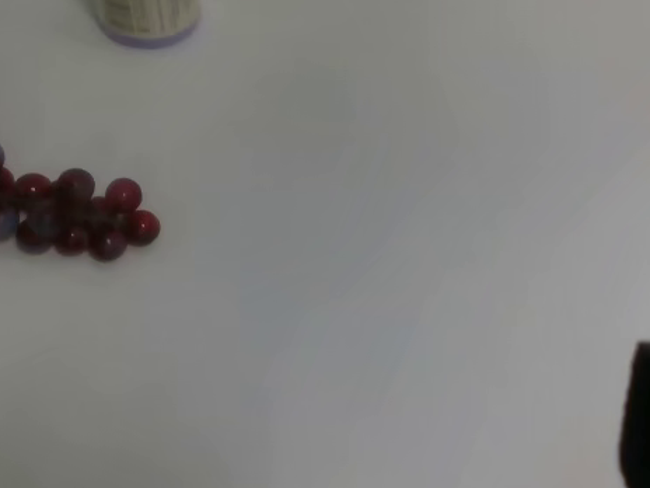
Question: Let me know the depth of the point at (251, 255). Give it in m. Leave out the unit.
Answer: 0.421

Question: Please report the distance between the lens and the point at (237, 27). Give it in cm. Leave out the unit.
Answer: 51.5

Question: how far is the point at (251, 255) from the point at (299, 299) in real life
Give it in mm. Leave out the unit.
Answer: 34

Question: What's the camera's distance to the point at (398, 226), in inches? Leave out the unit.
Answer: 17.2

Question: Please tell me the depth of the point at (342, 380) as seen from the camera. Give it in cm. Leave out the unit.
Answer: 38.8

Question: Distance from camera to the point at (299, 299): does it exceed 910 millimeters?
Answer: No

